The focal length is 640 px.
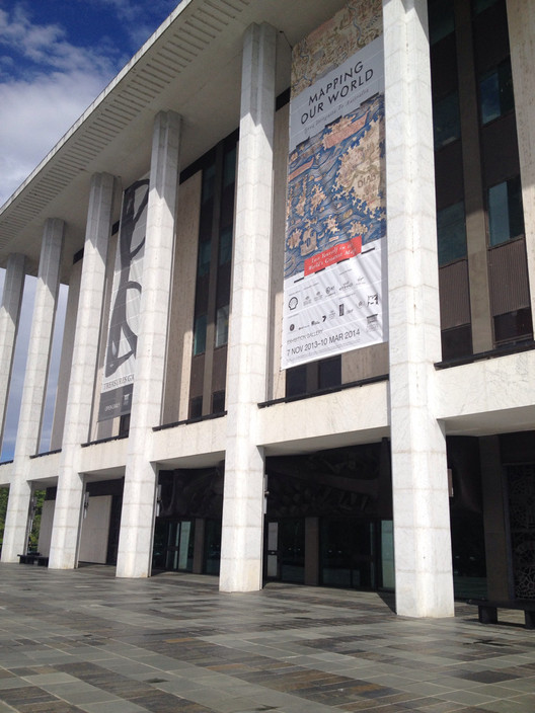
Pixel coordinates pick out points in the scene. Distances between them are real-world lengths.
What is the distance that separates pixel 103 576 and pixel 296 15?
24440 mm

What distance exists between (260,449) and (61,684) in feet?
50.5

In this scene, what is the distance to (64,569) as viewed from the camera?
32.0m

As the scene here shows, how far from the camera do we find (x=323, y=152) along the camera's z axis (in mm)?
23219

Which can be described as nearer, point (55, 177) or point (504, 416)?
point (504, 416)

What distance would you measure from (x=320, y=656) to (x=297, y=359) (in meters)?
13.0

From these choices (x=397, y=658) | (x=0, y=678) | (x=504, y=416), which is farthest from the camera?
(x=504, y=416)

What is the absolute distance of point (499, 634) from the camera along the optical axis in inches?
494

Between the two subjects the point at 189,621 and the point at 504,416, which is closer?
the point at 189,621

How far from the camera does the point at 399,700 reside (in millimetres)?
7184

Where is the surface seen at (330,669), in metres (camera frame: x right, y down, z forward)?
(0.86, 4.26, 8.76)

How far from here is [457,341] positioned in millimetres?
20469

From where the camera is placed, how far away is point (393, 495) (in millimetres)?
16547

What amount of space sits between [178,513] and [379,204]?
1656 centimetres

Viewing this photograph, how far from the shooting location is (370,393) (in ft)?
61.3

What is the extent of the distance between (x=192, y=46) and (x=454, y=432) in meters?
19.8

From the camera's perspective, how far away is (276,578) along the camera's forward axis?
26938 millimetres

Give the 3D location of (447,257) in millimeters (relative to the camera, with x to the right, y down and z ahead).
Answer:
(5969, -3279, 21391)

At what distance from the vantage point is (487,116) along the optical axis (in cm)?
2095

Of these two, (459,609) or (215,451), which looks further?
(215,451)

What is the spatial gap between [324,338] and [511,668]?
43.0 feet

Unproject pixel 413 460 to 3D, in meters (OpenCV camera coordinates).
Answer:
(3.66, 2.59, 16.09)

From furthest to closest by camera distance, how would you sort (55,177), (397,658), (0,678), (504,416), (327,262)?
(55,177) > (327,262) > (504,416) > (397,658) > (0,678)
